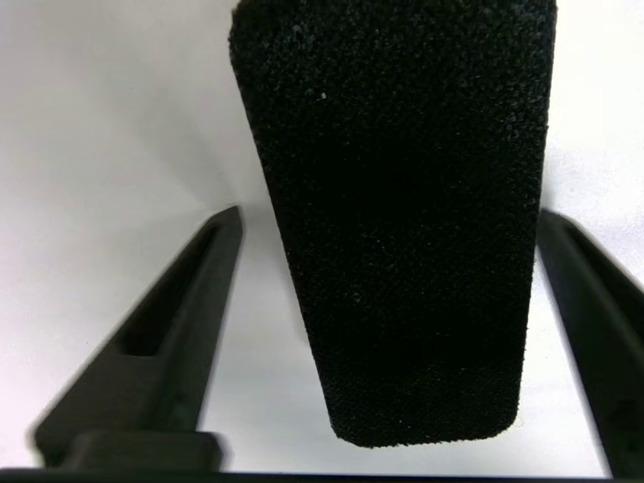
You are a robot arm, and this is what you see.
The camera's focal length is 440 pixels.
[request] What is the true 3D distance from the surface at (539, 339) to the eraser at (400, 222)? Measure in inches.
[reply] 3.6 inches
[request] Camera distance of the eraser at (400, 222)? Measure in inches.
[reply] 3.5 inches
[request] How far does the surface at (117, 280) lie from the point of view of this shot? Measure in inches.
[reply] 5.9 inches
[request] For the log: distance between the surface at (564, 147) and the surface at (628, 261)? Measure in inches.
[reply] 1.8 inches
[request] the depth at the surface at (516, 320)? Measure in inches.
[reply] 4.0 inches
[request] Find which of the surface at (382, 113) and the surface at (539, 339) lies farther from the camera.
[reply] The surface at (539, 339)
